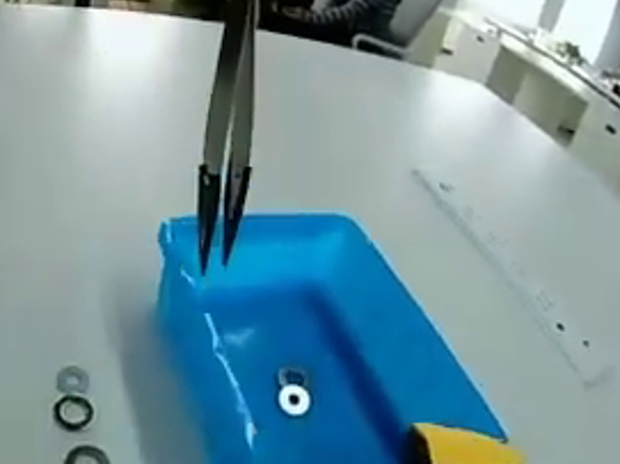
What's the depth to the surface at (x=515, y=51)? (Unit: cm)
280.4 centimeters
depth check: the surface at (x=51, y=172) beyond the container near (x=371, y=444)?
Yes
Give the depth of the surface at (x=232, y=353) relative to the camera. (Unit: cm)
24.5 centimeters
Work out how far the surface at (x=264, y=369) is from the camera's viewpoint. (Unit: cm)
24.5 centimeters
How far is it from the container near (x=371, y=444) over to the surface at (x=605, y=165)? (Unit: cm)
248.9 centimeters
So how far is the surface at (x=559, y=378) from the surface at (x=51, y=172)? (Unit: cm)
41.4 centimeters
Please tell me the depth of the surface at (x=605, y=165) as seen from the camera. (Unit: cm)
215.7 centimeters
